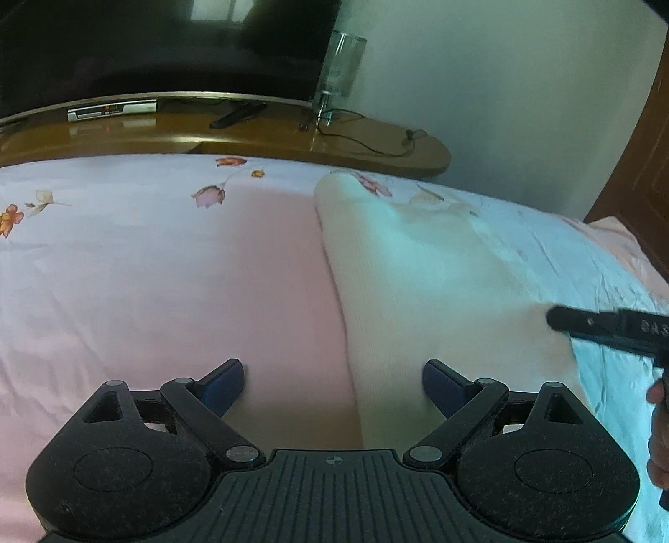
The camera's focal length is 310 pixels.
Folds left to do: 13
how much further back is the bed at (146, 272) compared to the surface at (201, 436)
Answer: Roughly 0.102 m.
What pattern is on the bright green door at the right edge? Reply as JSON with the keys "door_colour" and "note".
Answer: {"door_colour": "brown", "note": "The door at the right edge is brown, not bright green, and has a panelled look."}
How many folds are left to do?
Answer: There are 13 folds left to do.
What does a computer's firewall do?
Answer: Blocks unwanted network traffic
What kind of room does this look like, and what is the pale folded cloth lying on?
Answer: It looks like a bedroom, and the cloth is lying on a bed covered with a floral sheet.
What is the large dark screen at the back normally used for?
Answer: Watching shows and videos
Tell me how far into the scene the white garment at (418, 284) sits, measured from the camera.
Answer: Looks like 0.180 m.
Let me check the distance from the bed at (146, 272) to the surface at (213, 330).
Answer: Somewhere around 0.062 m.
